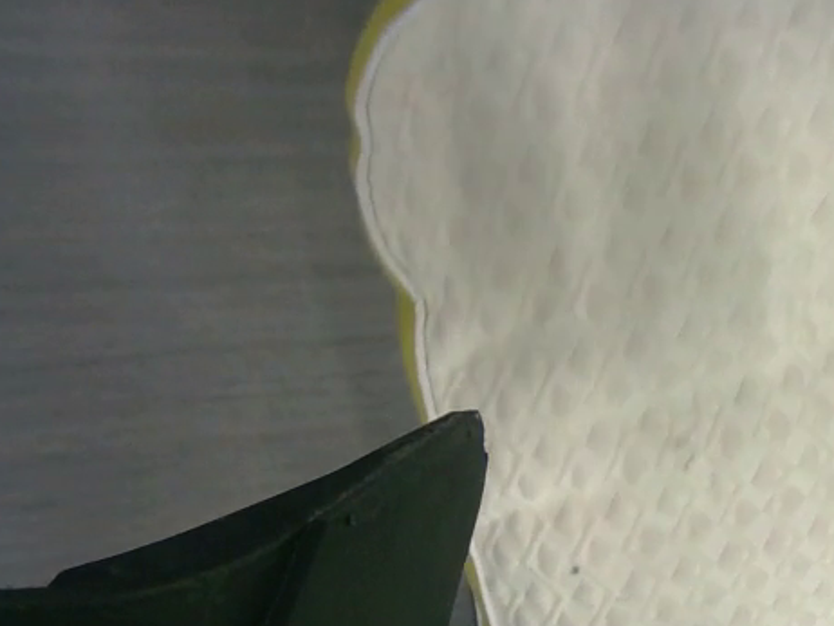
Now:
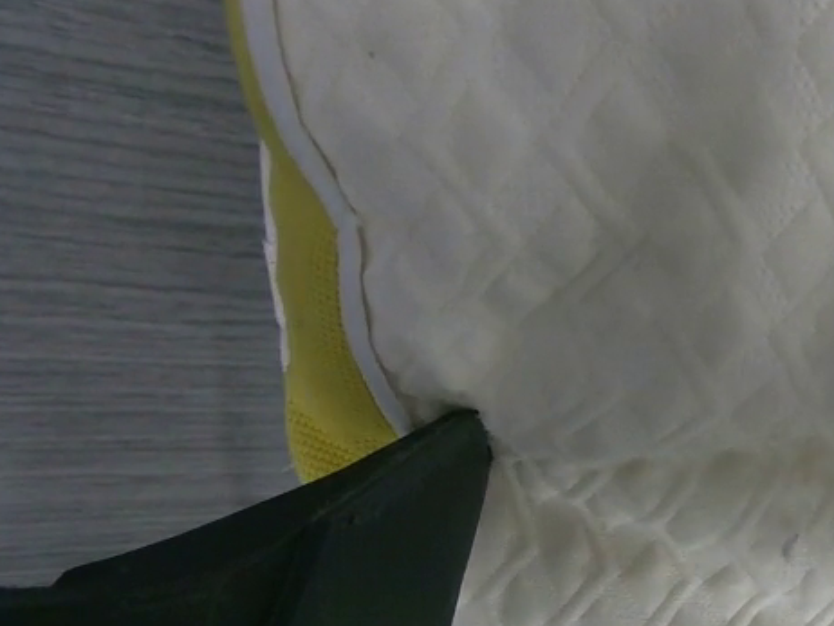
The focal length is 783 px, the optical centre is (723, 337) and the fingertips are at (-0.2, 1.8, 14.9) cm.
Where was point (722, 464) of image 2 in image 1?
[646, 418]
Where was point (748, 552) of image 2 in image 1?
[673, 471]
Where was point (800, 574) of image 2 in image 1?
[708, 477]
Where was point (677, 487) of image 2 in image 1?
[622, 440]
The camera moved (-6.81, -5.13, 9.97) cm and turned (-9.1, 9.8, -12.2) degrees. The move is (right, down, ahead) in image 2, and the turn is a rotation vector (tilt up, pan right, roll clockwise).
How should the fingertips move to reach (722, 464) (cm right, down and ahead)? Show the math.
Match in image 1: (646, 418)
Lens distortion: small
Without the rotation = (646, 418) rotated by (9.1, -9.8, 12.2) degrees = (505, 261)
Disparity in x = 505 - 722 = -217 px
Pixels from centre = 505 - 723 = -218 px
Depth = (focal length · move right - pixels from centre · move ahead) / disparity = (783 · (-6.81) - (-218) · 9.97) / (-217) = (-5332.23 - (-2173.46)) / (-217) = -3158.77 / (-217) = 14.6 cm
Right of the camera = (x - centre x) · depth / focal length = (722 - 723) · 14.6 / 783 = 0.0 cm
Down from the camera = (y - centre y) · depth / focal length = (464 - 337) · 14.6 / 783 = 2.4 cm
Offset = (right, down, depth) - fingertips = (0.0, 2.4, 14.6) - (-0.2, 1.8, 14.9) = (0.2, 0.6, -0.3) cm
Between the fingers? yes
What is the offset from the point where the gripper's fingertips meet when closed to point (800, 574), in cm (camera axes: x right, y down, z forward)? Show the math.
Match in image 1: (708, 477)
Lens distortion: small
Without the rotation = (708, 477) rotated by (9.1, -9.8, 12.2) degrees = (558, 333)
Disparity in x = 558 - 800 = -242 px
Pixels from centre = 558 - 723 = -165 px
Depth = (focal length · move right - pixels from centre · move ahead) / disparity = (783 · (-6.81) - (-165) · 9.97) / (-242) = (-5332.23 - (-1645.05)) / (-242) = -3687.18 / (-242) = 15.2 cm
Right of the camera = (x - centre x) · depth / focal length = (800 - 723) · 15.2 / 783 = 1.5 cm
Down from the camera = (y - centre y) · depth / focal length = (574 - 337) · 15.2 / 783 = 4.6 cm
Offset = (right, down, depth) - fingertips = (1.5, 4.6, 15.2) - (-0.2, 1.8, 14.9) = (1.7, 2.8, 0.3) cm
Between the fingers? no
